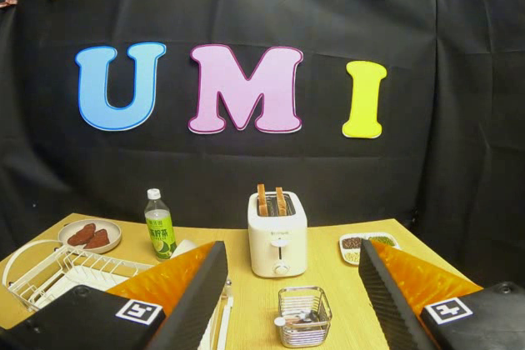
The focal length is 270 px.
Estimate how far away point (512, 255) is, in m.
0.66
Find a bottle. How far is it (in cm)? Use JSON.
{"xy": [160, 223], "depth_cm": 50.5}
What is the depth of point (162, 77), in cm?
71.5
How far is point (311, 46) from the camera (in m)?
0.82
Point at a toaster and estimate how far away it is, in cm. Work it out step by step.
Position in the image: (277, 233)
Endpoints: (247, 231), (307, 231)
Apparent size = 307 - 247 = 60 px
True size ≈ 11.5 cm
Depth = focal length * true size / apparent size = 270 * 11.5 / 60 = 51.8 cm
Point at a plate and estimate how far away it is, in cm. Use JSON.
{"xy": [107, 247], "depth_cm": 49.7}
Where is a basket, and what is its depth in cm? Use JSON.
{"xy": [304, 317], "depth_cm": 36.0}
